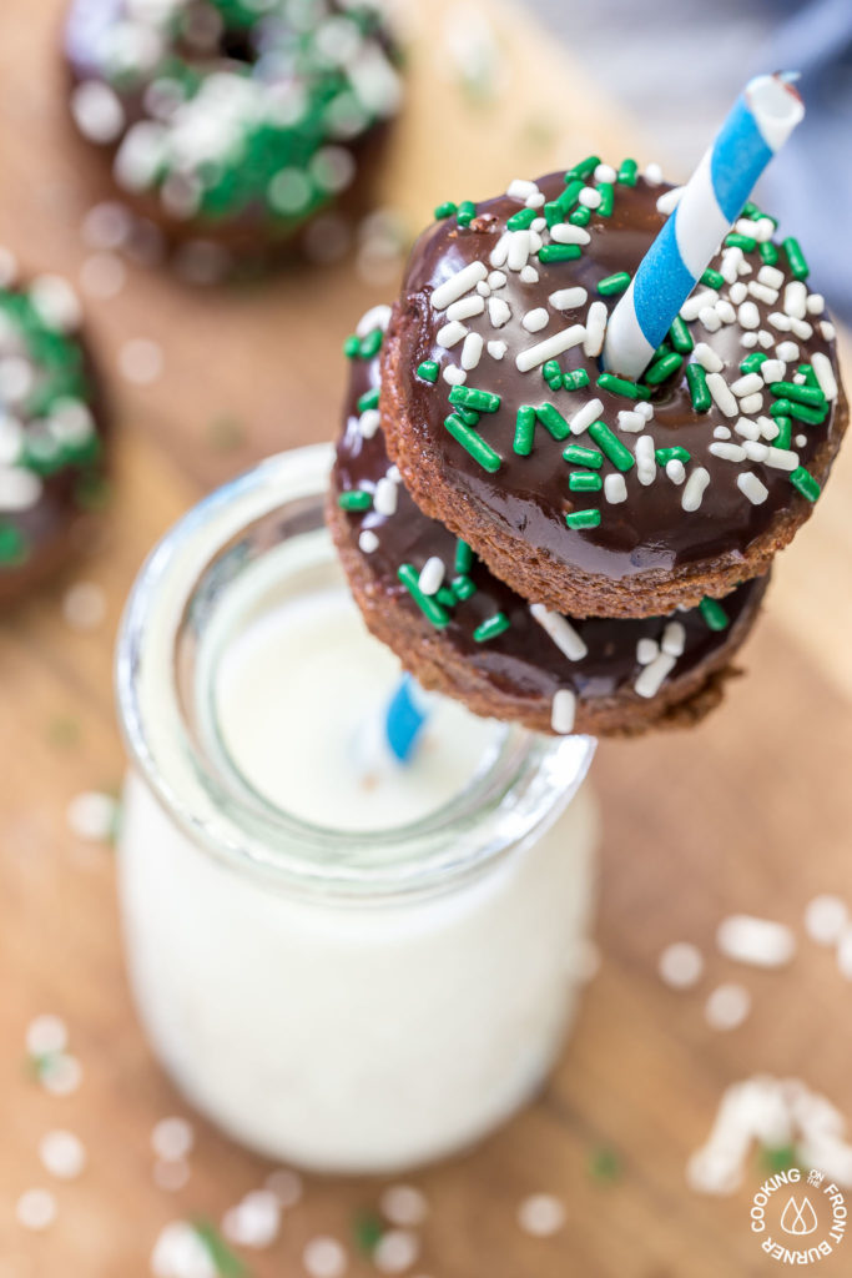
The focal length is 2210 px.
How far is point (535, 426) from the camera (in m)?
0.251
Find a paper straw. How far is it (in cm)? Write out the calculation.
Location: (700, 221)
Edges: (610, 370), (790, 73)
Apparent span = sqrt((790 - 610)^2 + (370 - 73)^2) = 347 px
Real span: about 3.7 cm
Distance from the camera = focal length * real span / apparent span = 2210 * 3.7 / 347 = 23.6 cm
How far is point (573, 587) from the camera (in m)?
0.258
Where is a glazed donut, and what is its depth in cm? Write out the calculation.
Location: (497, 622)
Edges: (328, 502), (700, 717)
Apparent span = sqrt((700 - 328)^2 + (717 - 502)^2) = 430 px
Real span: about 5.4 cm
Distance from the camera = focal length * real span / apparent span = 2210 * 5.4 / 430 = 27.8 cm
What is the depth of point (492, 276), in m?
0.255
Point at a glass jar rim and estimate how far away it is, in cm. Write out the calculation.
Location: (273, 829)
Edges: (136, 583), (473, 870)
Apparent span = sqrt((473 - 136)^2 + (870 - 583)^2) = 443 px
Real span: about 6.4 cm
Distance from the camera = focal length * real span / apparent span = 2210 * 6.4 / 443 = 31.9 cm
